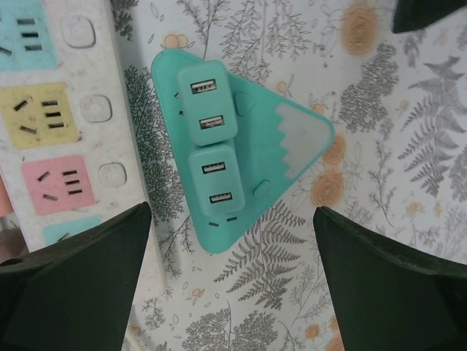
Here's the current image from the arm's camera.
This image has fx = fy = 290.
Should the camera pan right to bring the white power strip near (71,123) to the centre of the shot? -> no
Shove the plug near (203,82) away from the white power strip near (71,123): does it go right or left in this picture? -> right
